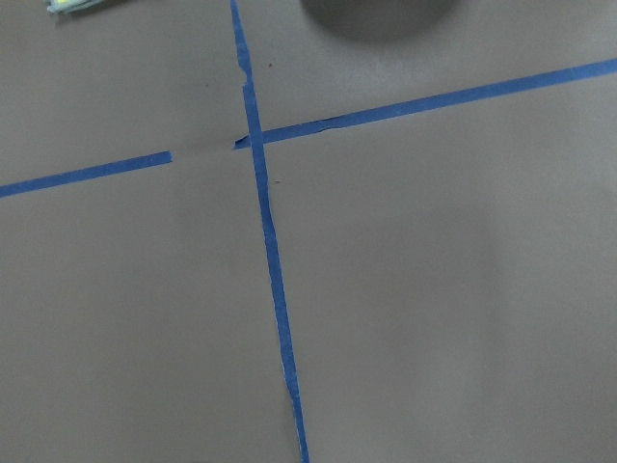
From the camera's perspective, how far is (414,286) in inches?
13.03

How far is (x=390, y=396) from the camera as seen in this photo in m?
0.33

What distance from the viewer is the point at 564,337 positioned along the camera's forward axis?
0.31 metres

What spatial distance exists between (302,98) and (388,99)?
0.07 meters

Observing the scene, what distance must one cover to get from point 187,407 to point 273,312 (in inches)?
3.99

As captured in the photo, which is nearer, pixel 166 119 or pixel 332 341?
pixel 332 341

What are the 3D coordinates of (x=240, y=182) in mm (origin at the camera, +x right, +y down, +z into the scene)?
(-55, -38, 355)

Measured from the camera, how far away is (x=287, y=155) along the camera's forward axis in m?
0.35

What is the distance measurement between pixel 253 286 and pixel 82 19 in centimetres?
27.5

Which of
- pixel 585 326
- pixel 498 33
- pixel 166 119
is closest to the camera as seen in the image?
pixel 585 326

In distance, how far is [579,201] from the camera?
1.046ft

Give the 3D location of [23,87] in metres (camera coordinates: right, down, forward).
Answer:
(-0.250, -0.125, 0.387)

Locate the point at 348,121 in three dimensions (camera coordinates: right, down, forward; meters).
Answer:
(0.030, -0.085, 0.346)

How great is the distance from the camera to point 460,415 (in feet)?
1.05

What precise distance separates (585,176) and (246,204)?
251 millimetres

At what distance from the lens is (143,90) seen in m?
0.37

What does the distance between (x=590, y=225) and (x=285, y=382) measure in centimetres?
25.0

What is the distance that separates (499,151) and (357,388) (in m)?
0.20

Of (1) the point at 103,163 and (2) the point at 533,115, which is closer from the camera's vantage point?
(2) the point at 533,115

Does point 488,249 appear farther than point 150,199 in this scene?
No

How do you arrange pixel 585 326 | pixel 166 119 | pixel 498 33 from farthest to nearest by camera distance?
pixel 166 119
pixel 498 33
pixel 585 326

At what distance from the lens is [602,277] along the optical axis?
31.4 centimetres

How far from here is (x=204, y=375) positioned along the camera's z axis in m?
0.35
